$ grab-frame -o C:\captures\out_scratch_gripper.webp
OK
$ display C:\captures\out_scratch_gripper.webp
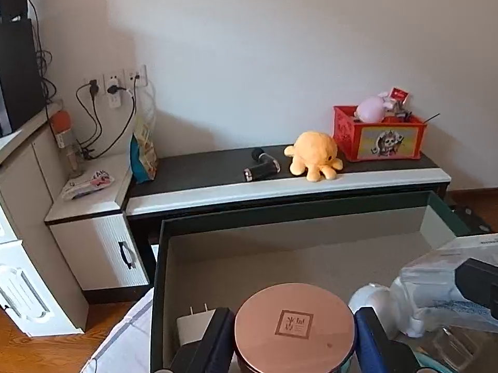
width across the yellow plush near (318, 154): 0.173 m
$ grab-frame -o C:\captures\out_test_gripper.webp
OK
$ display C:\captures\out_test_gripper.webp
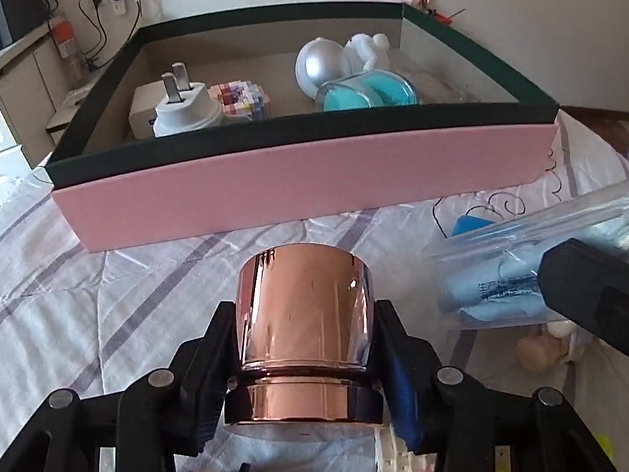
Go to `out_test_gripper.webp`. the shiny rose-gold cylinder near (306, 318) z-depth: 0.093 m
